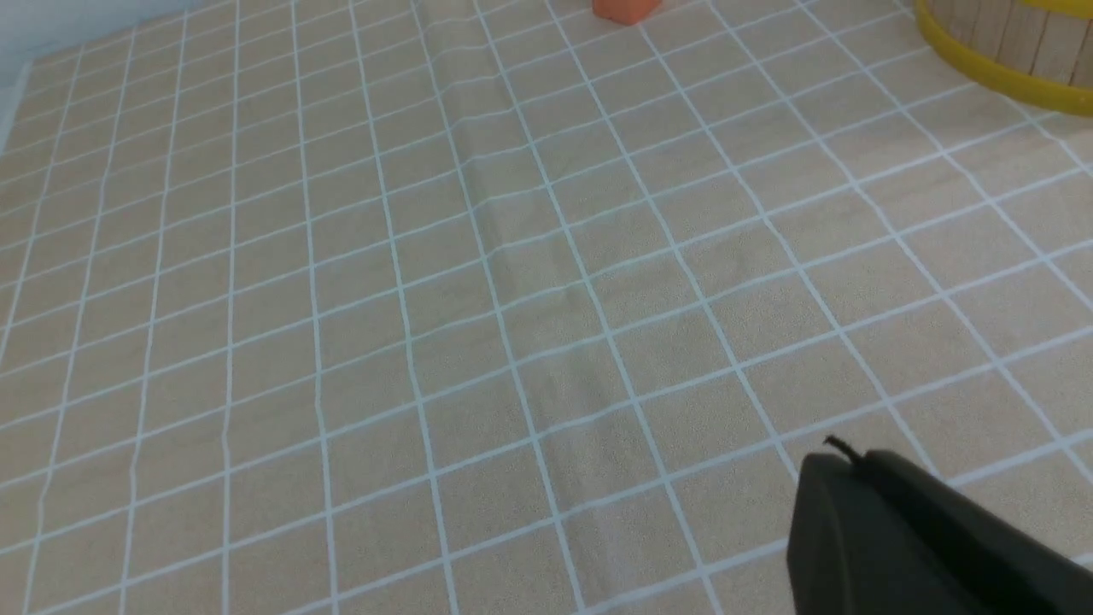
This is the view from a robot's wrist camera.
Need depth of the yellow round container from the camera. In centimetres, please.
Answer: 37.7 centimeters
